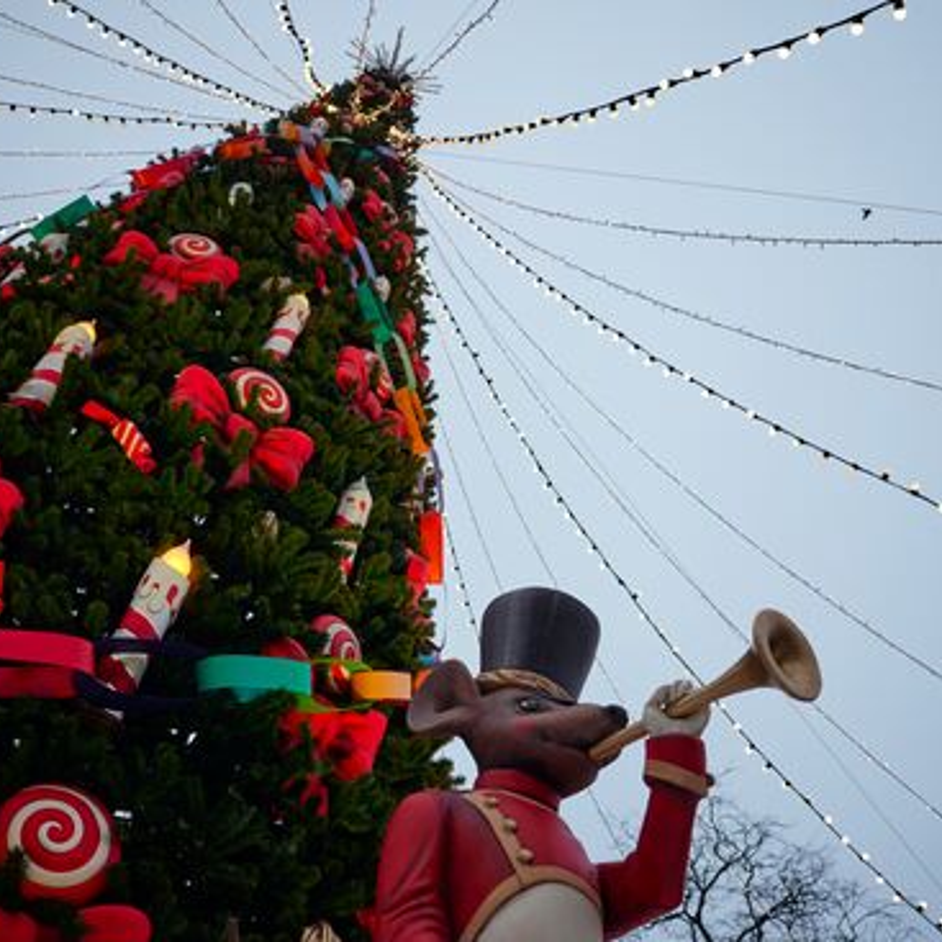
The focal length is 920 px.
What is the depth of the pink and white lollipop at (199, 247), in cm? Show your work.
Opposite edges: (169, 248), (222, 248)
True span ≈ 16.7 cm
Span in pixels = 222 − 169 = 53 px
Depth = focal length × true span ÷ span in pixels = 920 × 16.7 ÷ 53 = 289.9 cm
